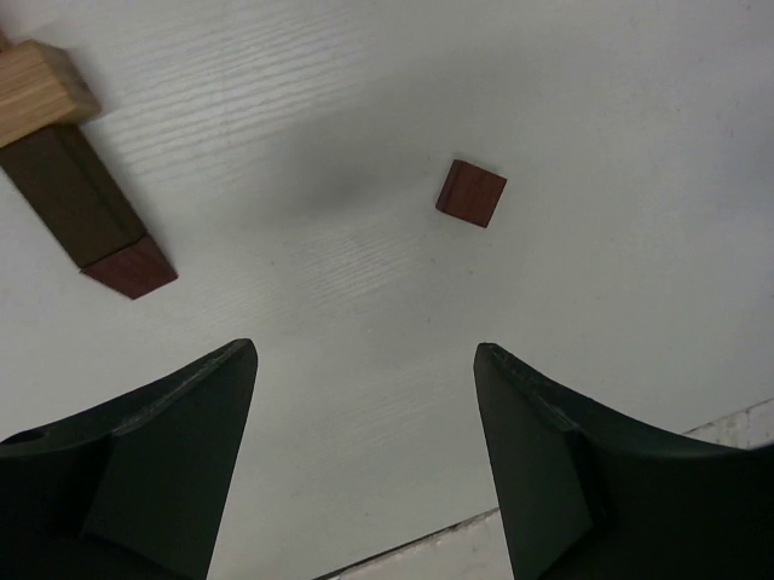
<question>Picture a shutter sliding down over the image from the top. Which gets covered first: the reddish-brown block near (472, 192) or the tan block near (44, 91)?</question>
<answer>the tan block</answer>
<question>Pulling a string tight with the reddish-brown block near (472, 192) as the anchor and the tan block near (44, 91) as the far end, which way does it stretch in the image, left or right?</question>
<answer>left</answer>
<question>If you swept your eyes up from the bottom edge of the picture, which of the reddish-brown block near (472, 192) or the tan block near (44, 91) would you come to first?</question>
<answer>the reddish-brown block</answer>
